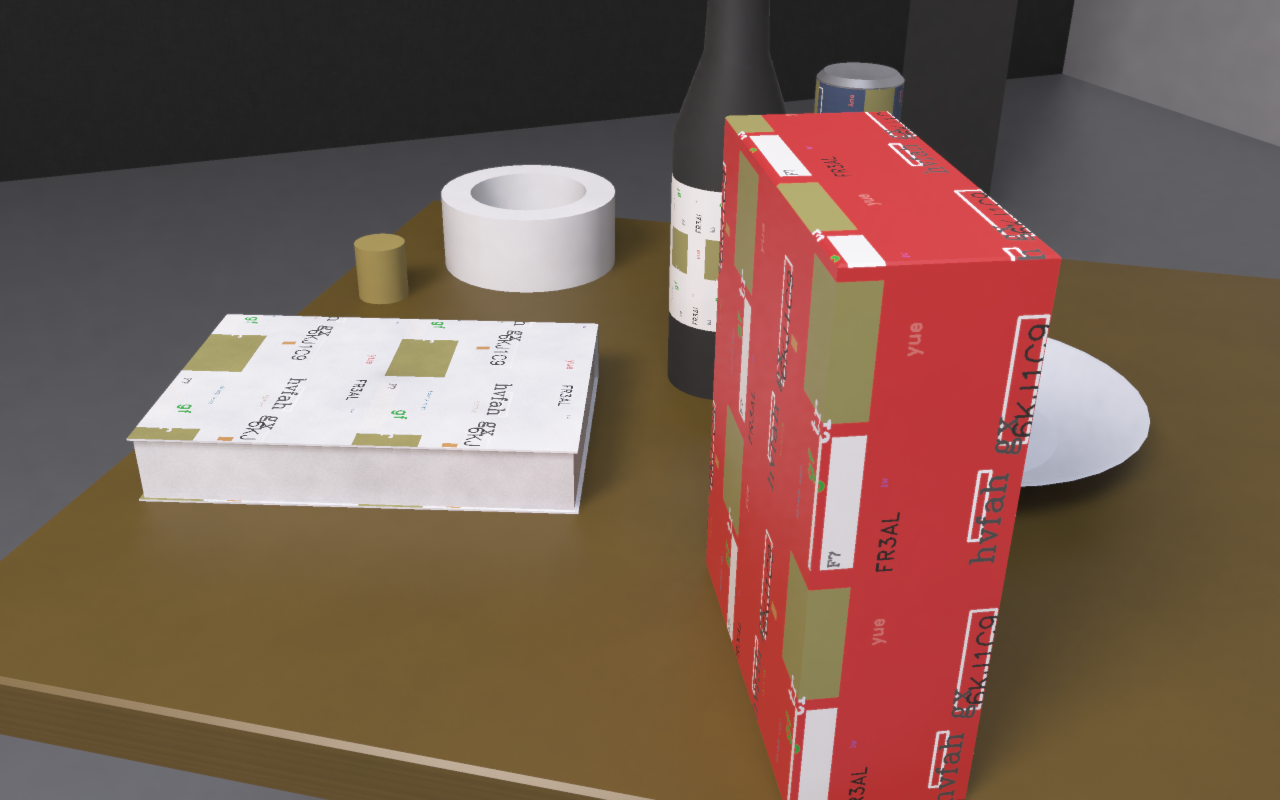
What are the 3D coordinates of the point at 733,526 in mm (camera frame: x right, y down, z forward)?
(35, 48, 474)

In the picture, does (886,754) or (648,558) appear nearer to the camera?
(886,754)

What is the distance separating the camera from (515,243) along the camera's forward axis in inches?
30.85

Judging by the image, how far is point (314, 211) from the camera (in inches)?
118.14

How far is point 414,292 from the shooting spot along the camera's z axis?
79.7cm

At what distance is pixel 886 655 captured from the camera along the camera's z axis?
38.5 cm

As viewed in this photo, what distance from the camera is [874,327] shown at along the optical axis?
0.332 m

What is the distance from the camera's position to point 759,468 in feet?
1.394

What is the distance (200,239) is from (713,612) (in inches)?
101.19

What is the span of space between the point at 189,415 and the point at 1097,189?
3.021m

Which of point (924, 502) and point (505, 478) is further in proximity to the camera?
point (505, 478)

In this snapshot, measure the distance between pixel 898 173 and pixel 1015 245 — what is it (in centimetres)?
6.5

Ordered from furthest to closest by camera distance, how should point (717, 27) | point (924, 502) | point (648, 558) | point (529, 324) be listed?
1. point (529, 324)
2. point (717, 27)
3. point (648, 558)
4. point (924, 502)

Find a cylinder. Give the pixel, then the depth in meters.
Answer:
(381, 268), 0.769 meters

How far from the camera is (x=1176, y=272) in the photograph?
0.841 metres

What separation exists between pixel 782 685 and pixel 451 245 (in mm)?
477

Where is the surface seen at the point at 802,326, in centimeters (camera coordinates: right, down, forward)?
(4.6, -2.1, 35.9)

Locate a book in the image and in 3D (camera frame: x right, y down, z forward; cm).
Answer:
[377,415], at (-12.2, 0.7, 58.4)

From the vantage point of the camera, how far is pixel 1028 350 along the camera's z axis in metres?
0.342
